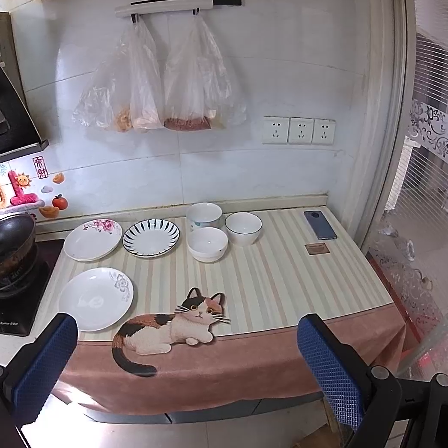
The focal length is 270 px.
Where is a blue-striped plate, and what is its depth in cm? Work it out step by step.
Location: (151, 238)
Edges: (123, 238), (179, 238)
Apparent size = 179 - 123 = 56 px
Real size: about 19.1 cm
Distance from the camera = focal length * real size / apparent size = 270 * 19.1 / 56 = 92.1 cm
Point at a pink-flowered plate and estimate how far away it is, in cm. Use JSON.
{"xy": [92, 240], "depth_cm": 90.7}
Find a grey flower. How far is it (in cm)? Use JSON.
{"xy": [96, 299], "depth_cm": 69.7}
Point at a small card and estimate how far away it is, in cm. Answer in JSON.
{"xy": [316, 249], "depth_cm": 77.8}
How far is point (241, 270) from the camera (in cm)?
74.6
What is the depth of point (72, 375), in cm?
52.4
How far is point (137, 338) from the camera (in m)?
0.60
